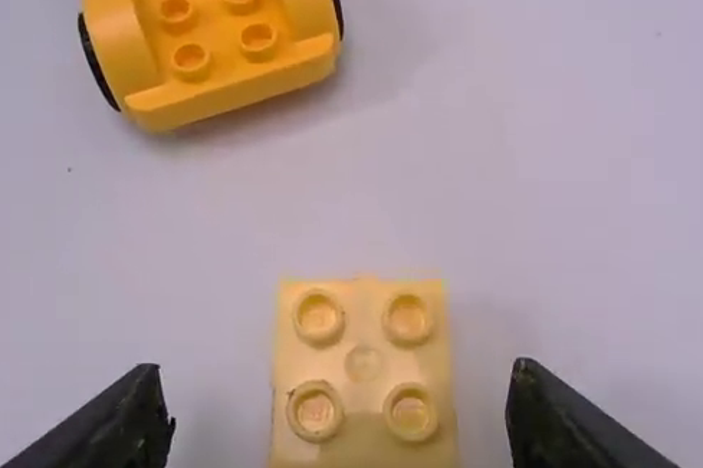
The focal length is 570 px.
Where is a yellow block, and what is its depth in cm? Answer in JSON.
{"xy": [363, 411], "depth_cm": 9.2}
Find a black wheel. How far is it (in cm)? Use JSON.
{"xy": [81, 22], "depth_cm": 13.1}
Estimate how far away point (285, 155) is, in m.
0.14
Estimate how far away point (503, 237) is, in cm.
12.9
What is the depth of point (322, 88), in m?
0.15
